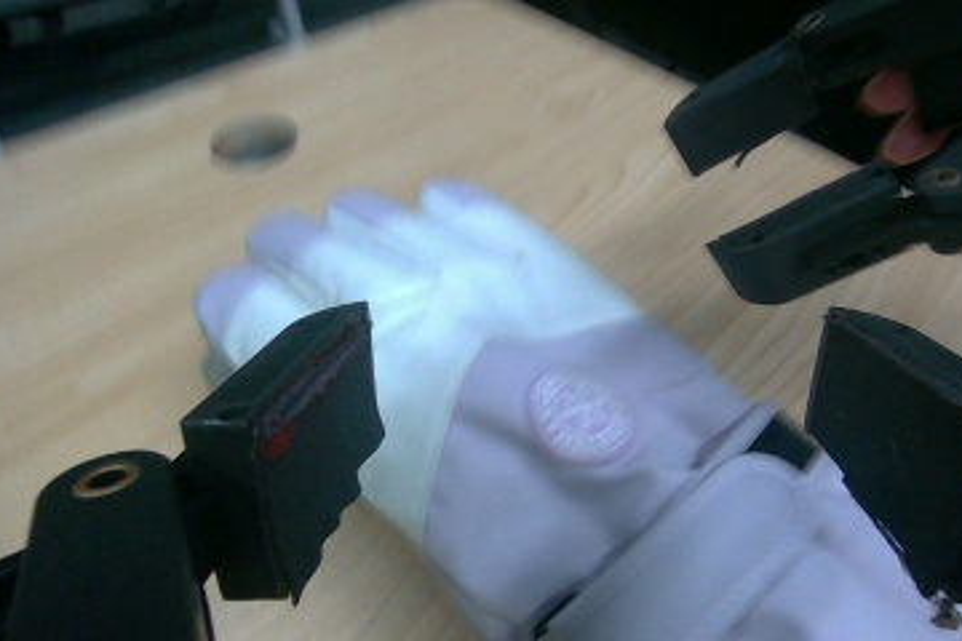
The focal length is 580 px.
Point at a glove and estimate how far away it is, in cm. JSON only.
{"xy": [557, 460], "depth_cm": 14.8}
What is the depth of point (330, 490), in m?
0.080
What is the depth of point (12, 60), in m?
1.445
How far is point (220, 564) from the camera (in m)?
0.068
